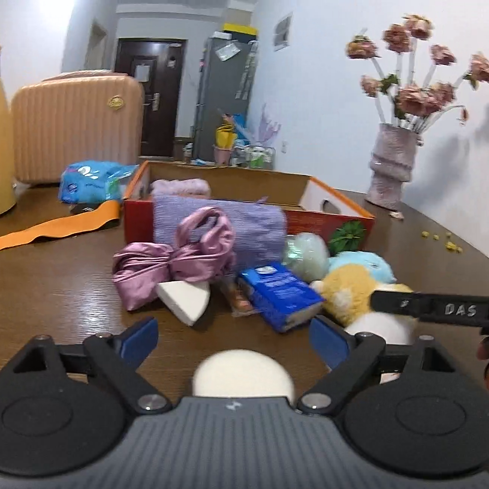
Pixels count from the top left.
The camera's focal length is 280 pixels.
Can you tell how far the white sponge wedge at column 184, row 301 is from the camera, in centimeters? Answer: That's 22.5 cm.
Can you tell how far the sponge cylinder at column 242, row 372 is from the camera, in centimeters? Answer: That's 15.8 cm.
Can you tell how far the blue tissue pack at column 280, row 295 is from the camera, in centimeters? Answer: That's 24.4 cm.
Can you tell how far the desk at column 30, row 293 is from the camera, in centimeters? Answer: That's 22.2 cm.
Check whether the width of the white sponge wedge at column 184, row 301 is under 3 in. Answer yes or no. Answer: yes
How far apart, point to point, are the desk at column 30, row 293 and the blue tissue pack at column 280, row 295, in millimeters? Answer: roughly 244 mm
